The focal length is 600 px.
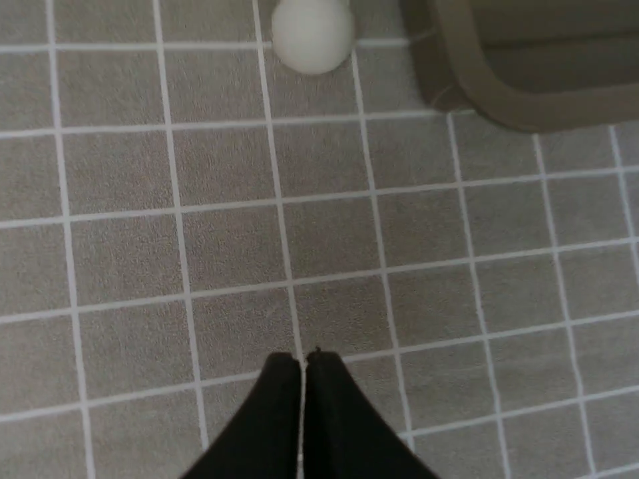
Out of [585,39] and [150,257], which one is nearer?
[150,257]

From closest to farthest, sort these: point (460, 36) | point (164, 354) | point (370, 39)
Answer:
1. point (460, 36)
2. point (164, 354)
3. point (370, 39)

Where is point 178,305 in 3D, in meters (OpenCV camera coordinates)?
(-0.063, 0.029, 0.266)

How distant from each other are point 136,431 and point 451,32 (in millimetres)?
205

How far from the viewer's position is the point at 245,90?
287 mm

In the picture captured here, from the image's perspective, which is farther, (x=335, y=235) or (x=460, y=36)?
(x=335, y=235)

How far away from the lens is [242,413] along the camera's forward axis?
90 millimetres

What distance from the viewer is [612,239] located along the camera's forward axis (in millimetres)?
336

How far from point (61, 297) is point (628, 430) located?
295 mm

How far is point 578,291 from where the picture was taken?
12.89 inches

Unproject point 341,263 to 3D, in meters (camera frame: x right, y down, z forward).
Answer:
(0.011, 0.011, 0.291)

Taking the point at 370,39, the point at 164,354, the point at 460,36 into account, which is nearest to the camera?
the point at 460,36

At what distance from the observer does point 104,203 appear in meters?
0.262

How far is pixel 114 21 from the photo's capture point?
10.80 inches

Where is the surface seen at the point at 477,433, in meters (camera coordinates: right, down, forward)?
(0.078, 0.097, 0.303)

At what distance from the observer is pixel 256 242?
279mm

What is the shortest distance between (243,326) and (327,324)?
40mm

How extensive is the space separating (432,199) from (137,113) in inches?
5.90

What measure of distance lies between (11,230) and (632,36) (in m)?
0.346

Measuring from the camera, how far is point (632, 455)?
32.8 cm

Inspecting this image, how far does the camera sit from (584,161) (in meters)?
0.337

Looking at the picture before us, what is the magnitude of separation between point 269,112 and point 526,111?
119mm

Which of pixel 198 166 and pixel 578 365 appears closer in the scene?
pixel 198 166
